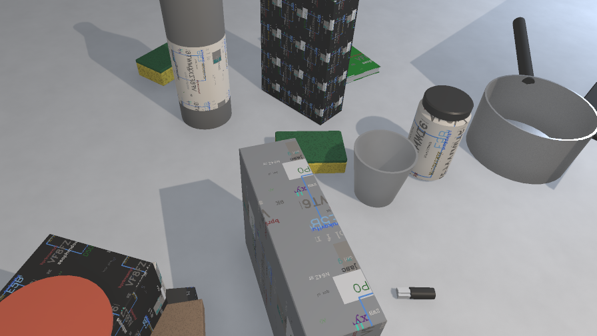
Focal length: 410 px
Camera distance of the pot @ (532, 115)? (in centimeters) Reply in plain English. The pot @ (532, 115) lies at roughly 73.6 centimetres from the camera.
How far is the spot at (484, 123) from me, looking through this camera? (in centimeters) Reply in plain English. The distance between the camera and the spot at (484, 123) comes out to 64.8 centimetres.
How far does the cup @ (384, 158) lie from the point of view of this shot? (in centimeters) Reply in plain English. From the lens, the cup @ (384, 158) is about 61.3 centimetres away.
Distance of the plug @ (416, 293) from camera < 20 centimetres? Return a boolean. False
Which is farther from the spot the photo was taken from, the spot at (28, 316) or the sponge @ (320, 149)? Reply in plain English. Of the spot at (28, 316) and the sponge @ (320, 149), the one farther from the camera is the sponge @ (320, 149).
